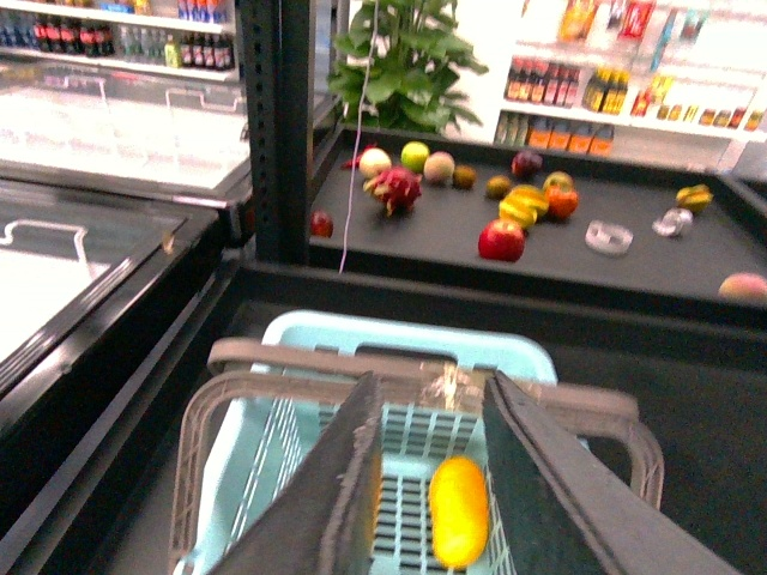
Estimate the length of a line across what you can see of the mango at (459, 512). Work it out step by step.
Real size: about 6.0 cm
Edges: (431, 514), (488, 511)
Apparent size = sqrt((488 - 431)^2 + (514 - 511)^2) = 57 px
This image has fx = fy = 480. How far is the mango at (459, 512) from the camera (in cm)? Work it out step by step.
Distance = focal length * real size / apparent size = 480 * 6.0 / 57 = 50.5 cm
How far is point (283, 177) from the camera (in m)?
0.772
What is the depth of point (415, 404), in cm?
28.0
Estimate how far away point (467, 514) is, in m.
0.488
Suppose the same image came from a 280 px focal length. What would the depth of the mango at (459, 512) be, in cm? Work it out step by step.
Distance = focal length * real size / apparent size = 280 * 6.0 / 57 = 29.5 cm
